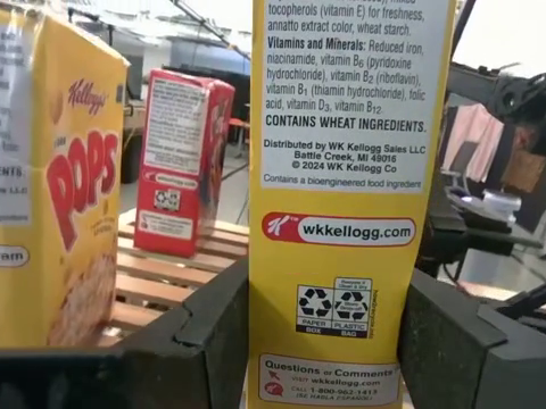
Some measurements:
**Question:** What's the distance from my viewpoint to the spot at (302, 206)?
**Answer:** Around 8.1 cm.

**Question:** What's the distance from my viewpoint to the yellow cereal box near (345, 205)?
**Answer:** Around 8.0 cm.

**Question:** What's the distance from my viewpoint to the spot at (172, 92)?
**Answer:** Around 22.4 cm.

